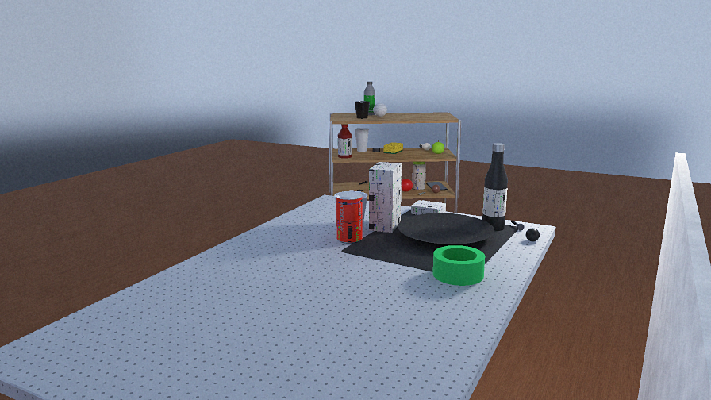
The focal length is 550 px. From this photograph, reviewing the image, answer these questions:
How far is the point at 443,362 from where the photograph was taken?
0.888 meters

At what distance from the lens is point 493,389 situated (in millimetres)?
2095

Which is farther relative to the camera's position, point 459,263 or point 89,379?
point 459,263

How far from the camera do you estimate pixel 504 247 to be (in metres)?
1.376

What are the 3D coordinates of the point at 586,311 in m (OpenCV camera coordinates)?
(1.122, 0.541, 2.684)

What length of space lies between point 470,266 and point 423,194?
1545mm

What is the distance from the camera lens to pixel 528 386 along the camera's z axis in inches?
83.16

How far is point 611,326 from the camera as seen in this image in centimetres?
254.2

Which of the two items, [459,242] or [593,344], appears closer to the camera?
[459,242]

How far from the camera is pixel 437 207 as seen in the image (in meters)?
1.609

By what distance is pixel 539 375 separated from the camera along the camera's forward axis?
217.6cm

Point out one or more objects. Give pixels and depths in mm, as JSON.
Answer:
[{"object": "plate", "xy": [446, 228], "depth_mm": 1497}, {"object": "box", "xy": [385, 197], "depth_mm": 1460}, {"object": "bottle", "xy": [496, 190], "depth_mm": 1458}]

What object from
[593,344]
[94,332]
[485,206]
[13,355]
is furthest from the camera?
[593,344]

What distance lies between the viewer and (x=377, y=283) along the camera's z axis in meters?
1.176

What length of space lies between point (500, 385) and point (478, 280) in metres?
1.126

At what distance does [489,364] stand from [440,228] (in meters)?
1.010

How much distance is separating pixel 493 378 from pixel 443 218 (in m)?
0.938

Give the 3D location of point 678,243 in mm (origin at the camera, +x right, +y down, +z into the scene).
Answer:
(545, 73, 936)
